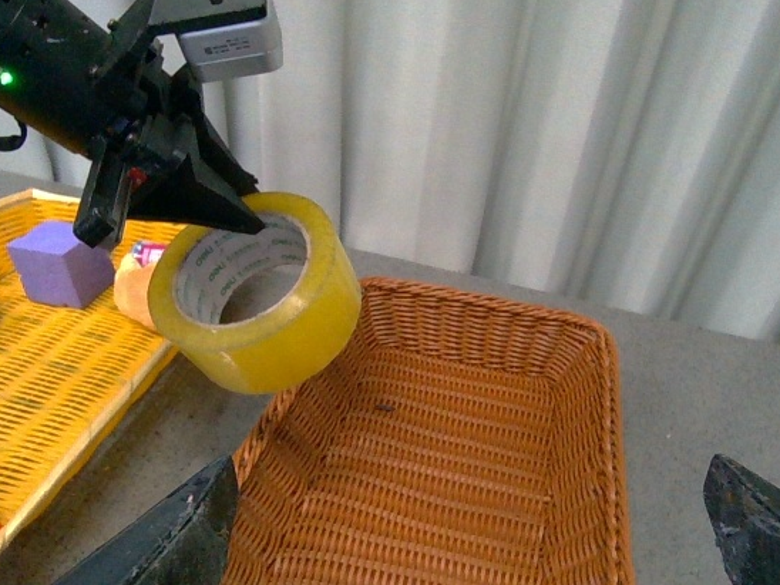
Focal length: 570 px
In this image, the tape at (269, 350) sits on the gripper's left.
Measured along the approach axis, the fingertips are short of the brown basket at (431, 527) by 7.6 inches.
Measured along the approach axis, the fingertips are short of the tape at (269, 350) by 6.6 inches.
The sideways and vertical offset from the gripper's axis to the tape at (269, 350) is 3.2 inches left and 3.0 inches down.
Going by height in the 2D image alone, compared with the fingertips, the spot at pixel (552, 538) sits lower.
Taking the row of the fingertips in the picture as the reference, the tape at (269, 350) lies above it.
